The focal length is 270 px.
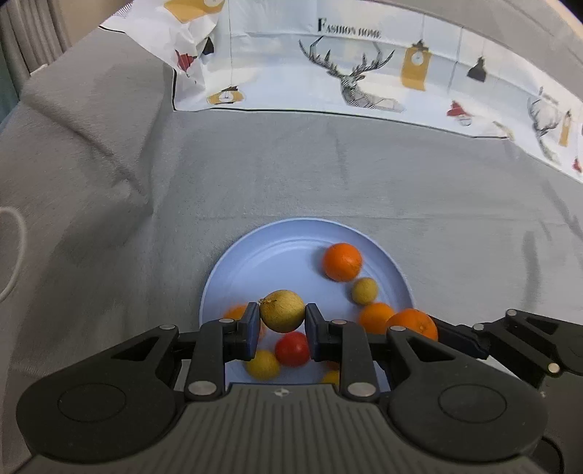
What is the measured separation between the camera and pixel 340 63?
1.473 ft

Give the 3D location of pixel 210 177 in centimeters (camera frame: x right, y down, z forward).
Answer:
(-9.2, -8.3, 32.4)

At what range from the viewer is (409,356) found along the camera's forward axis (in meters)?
0.07

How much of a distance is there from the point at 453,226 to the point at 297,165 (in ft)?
0.74

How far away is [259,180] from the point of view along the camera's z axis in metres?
0.33

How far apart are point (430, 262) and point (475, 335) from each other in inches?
6.69

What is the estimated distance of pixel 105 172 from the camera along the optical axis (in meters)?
0.19

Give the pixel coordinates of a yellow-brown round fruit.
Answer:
(282,311)

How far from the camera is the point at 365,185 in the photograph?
335mm

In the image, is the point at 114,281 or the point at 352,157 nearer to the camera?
the point at 114,281

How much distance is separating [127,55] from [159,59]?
0.180 ft

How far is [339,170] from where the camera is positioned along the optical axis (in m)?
0.34

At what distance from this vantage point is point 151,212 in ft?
0.94

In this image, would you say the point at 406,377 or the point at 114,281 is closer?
the point at 406,377

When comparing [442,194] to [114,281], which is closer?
[114,281]

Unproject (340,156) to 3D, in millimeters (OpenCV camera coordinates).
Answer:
(77, -121, 357)

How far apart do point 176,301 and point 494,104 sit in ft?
2.54

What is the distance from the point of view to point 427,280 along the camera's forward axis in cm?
27.6
